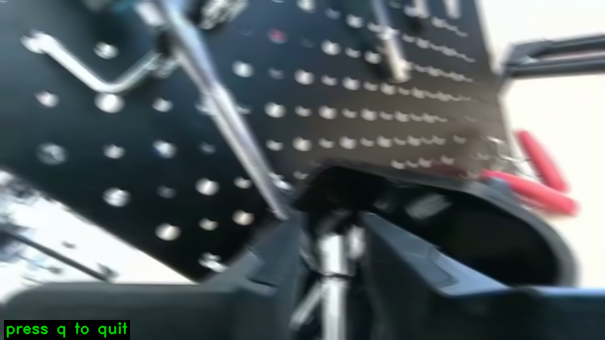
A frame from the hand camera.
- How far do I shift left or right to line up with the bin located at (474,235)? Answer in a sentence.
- That's 5.1 centimetres to the right.
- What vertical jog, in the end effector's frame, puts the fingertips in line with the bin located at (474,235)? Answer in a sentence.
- That's 0.3 centimetres down, gripper frame.
